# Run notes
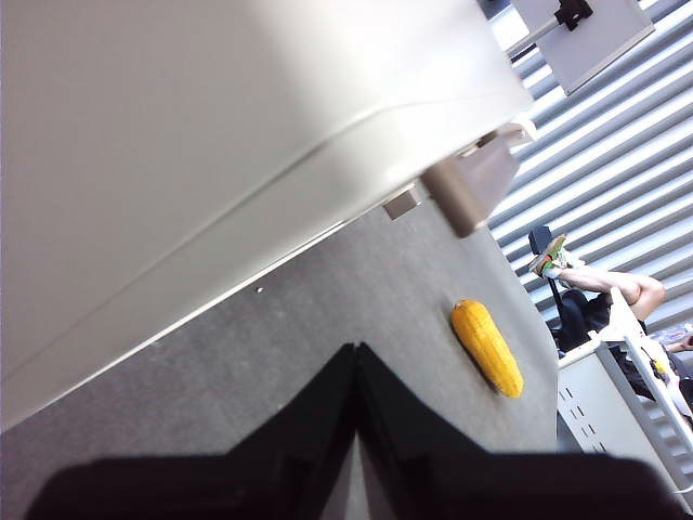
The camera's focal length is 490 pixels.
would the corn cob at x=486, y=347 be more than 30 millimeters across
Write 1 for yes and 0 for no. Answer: 1
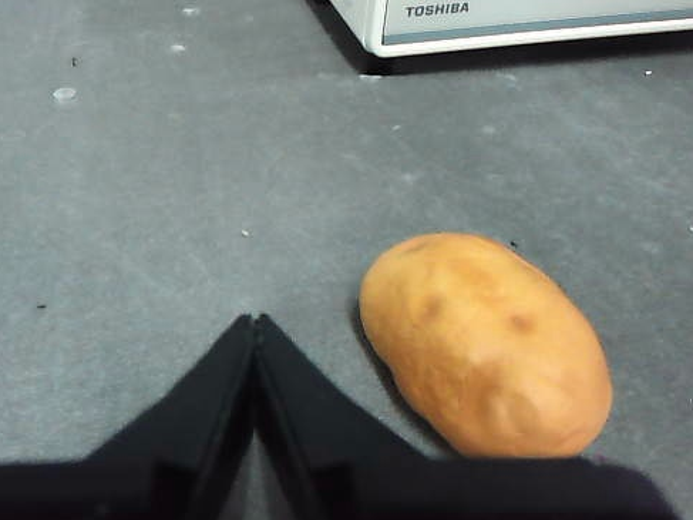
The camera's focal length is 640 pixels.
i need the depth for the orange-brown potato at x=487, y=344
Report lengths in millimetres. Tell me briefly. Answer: Around 195 millimeters.
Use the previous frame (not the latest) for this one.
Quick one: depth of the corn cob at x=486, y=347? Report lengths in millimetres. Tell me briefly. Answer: Approximately 578 millimeters.
